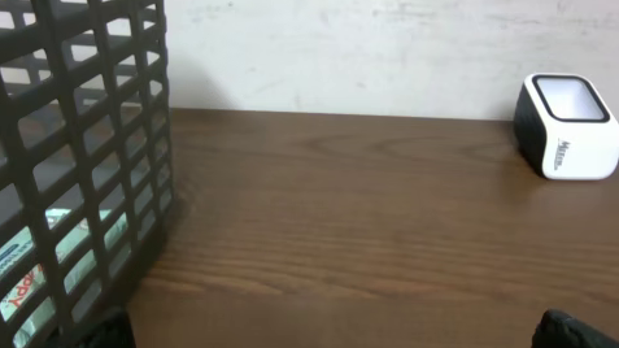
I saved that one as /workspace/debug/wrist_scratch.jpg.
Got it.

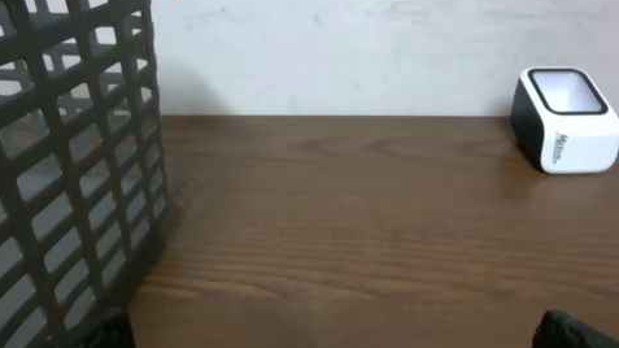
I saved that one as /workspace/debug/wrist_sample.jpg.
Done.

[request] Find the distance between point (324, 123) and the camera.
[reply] 59.5 centimeters
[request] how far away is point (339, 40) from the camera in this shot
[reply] 56.2 centimeters
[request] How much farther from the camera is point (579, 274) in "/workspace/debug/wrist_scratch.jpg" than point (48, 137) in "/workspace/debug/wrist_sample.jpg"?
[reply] 12.9 centimeters
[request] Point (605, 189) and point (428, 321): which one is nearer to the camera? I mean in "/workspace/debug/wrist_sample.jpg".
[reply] Point (428, 321)
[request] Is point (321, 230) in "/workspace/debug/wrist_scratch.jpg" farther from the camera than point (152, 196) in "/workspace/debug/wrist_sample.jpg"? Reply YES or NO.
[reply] YES
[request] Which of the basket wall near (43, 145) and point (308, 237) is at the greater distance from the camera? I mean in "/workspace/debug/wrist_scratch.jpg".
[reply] Point (308, 237)
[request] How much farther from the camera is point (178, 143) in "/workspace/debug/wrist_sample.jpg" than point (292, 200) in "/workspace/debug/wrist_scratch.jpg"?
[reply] 13.4 centimeters
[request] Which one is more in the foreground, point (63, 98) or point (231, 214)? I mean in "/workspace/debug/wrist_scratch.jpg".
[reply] Point (63, 98)
